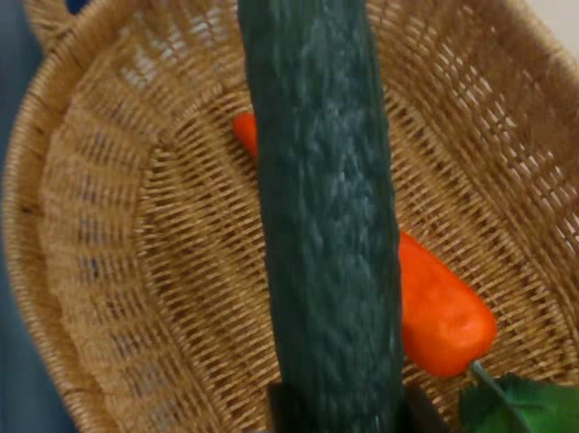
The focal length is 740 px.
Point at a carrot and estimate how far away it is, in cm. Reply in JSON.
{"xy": [450, 328], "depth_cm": 33.4}
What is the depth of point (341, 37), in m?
0.15
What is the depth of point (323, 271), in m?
0.15
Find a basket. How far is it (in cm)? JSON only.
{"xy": [132, 226], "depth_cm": 40.6}
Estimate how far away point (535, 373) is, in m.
0.36
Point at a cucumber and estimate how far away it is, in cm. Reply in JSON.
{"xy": [312, 60], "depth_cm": 14.9}
